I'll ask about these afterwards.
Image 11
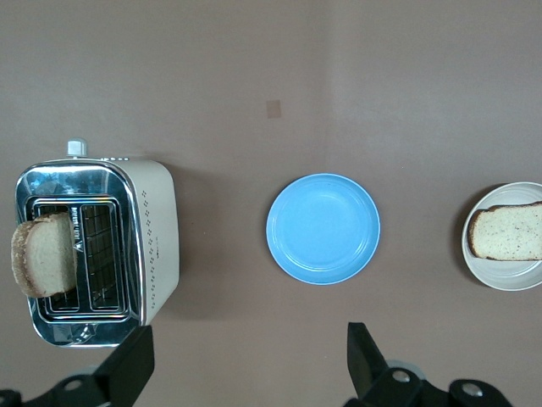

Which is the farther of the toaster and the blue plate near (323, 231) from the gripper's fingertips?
the blue plate

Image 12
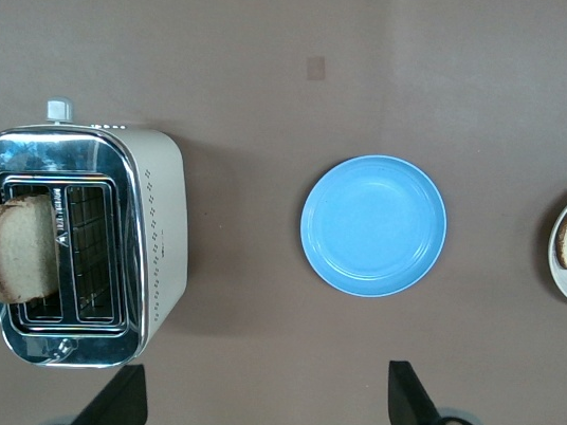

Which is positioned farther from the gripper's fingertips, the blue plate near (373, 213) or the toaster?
the blue plate

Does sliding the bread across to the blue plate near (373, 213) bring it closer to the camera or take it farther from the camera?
farther

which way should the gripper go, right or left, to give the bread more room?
right

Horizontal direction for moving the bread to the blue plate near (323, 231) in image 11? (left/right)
right

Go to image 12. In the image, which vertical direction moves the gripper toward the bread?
up

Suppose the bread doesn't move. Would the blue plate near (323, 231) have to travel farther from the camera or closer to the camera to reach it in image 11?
closer

